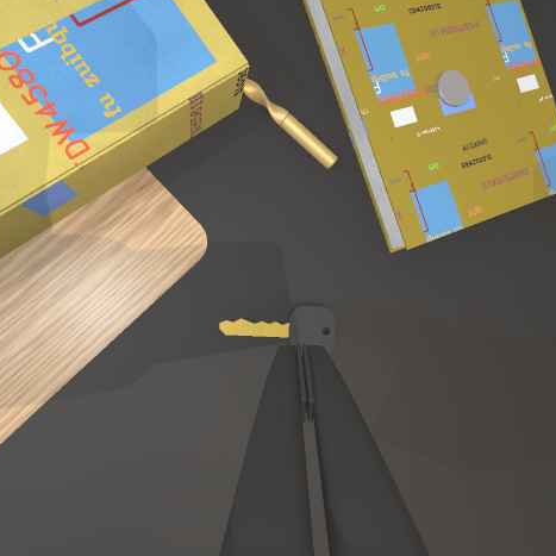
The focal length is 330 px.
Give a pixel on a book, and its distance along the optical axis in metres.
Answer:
[395,66], 0.167 metres

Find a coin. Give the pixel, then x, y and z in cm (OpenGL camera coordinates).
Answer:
(453, 88), at (9.0, 9.8, -17.3)

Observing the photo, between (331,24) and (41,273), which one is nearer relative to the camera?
(41,273)

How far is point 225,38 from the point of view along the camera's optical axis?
0.13 metres

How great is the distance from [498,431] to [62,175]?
0.24 metres

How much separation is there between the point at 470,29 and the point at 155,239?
0.20 m

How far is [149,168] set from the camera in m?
0.15

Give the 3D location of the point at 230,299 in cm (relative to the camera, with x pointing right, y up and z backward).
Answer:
(-2.3, -1.0, -15.7)

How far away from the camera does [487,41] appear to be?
18.3 centimetres

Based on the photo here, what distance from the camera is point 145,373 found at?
146 mm

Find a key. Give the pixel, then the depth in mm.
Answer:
(294, 329), 160 mm

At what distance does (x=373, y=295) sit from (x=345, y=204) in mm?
50

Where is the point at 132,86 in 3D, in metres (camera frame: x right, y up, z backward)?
(-0.053, 0.070, -0.118)

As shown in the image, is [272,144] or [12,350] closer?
[12,350]

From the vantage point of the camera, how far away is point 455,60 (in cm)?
17.7

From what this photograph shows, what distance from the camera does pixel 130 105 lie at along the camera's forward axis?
0.386 ft

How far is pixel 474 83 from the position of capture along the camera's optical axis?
0.18 meters

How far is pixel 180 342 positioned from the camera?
150 millimetres

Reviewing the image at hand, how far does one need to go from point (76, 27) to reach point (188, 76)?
0.04 meters
